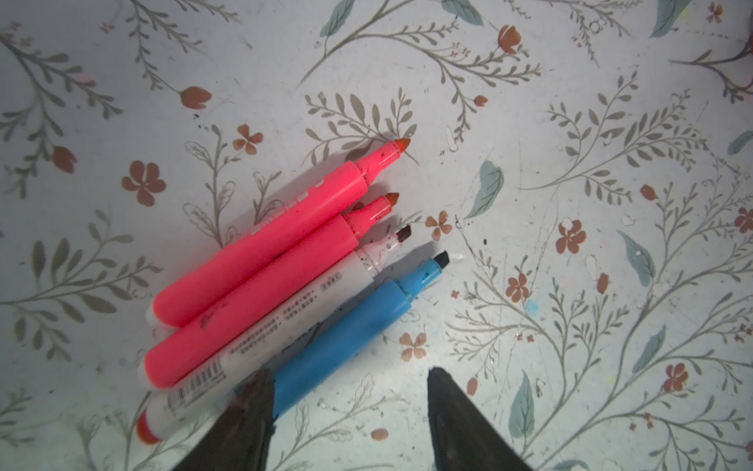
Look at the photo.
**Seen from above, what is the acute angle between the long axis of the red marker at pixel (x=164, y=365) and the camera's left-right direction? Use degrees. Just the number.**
35

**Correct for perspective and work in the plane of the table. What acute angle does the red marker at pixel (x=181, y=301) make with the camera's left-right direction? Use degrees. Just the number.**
34

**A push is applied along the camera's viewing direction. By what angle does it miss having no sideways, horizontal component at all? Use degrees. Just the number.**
11

